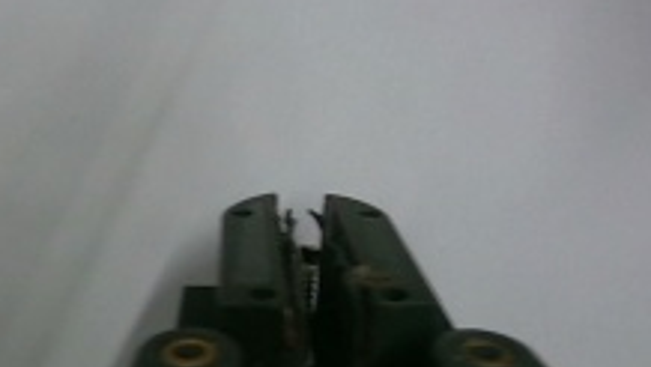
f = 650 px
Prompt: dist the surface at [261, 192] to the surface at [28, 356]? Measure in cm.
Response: Approximately 5cm.

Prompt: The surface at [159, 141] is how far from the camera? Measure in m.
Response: Approximately 0.12m.

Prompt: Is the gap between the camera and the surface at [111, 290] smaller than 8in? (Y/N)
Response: Y.

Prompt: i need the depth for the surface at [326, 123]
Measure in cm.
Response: Approximately 13cm.

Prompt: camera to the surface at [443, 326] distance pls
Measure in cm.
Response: Approximately 8cm.

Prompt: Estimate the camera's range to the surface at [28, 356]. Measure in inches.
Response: Approximately 4in.

